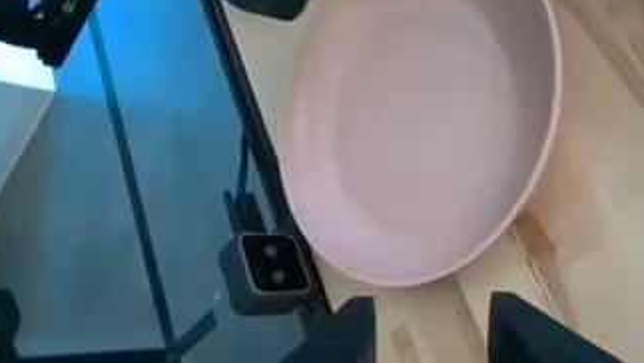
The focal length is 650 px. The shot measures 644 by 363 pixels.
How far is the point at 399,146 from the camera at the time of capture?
15.11 inches

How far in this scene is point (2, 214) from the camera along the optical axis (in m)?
3.57

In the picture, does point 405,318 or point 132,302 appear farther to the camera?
point 132,302

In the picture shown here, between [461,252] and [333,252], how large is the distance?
0.09m

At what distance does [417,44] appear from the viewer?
0.38 m

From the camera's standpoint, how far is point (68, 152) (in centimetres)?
299.3

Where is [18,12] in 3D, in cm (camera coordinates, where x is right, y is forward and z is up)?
(-33.4, 74.7, 18.6)

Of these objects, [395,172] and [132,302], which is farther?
[132,302]

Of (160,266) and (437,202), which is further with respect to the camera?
(160,266)

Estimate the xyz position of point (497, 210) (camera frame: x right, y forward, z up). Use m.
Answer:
(0.091, 0.328, -0.015)

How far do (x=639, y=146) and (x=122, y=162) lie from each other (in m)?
2.47

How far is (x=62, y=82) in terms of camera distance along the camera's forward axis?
10.214 ft

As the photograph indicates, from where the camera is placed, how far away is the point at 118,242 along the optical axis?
2527 millimetres

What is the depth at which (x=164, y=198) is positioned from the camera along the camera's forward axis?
231.1 centimetres

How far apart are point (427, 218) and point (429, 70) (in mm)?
85

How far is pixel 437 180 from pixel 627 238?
11.1 cm

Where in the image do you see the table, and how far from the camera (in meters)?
(617, 152), 0.286 meters

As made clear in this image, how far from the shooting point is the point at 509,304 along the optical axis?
97 millimetres
